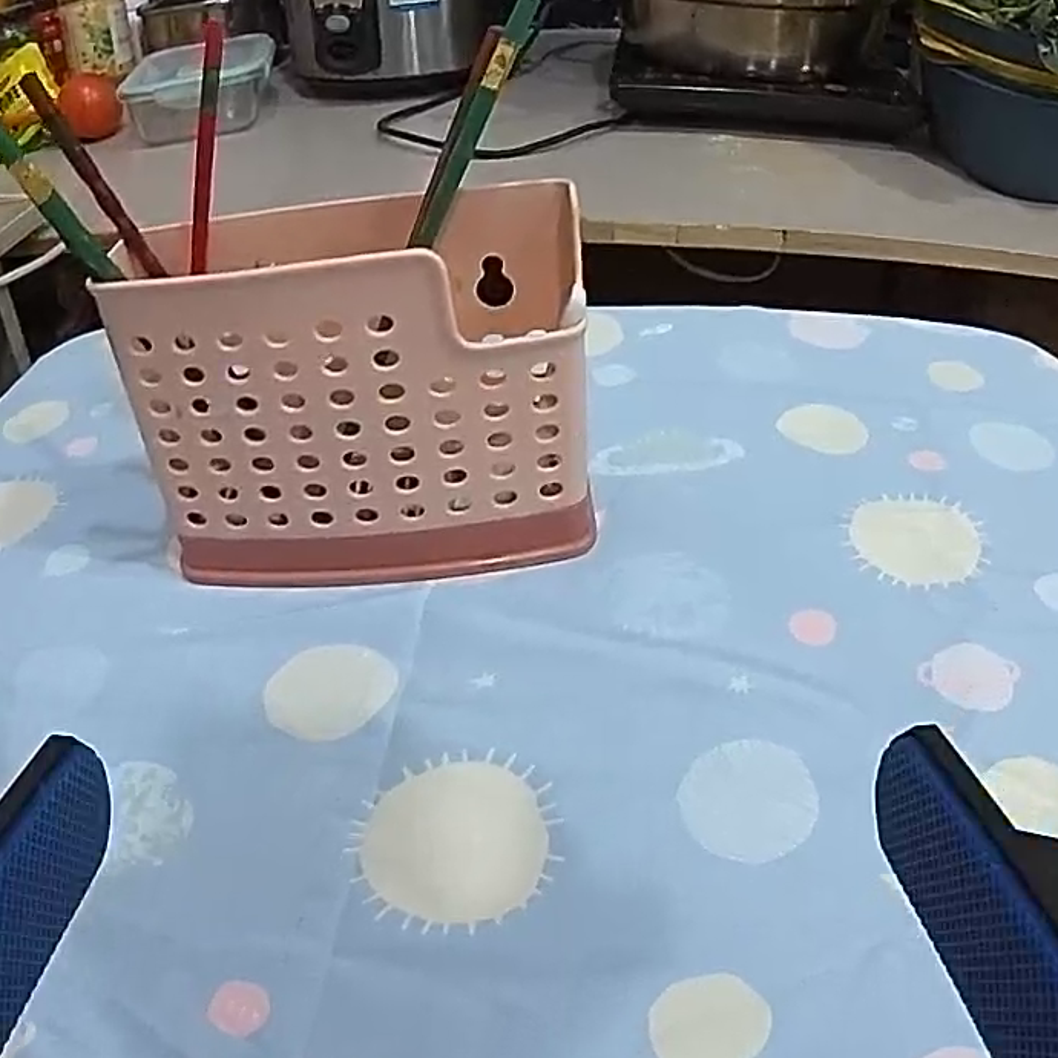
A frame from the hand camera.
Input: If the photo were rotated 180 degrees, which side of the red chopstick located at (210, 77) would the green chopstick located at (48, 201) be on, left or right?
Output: Right
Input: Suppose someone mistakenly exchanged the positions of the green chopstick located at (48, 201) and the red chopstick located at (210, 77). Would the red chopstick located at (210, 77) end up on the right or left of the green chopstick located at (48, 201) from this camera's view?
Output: Left
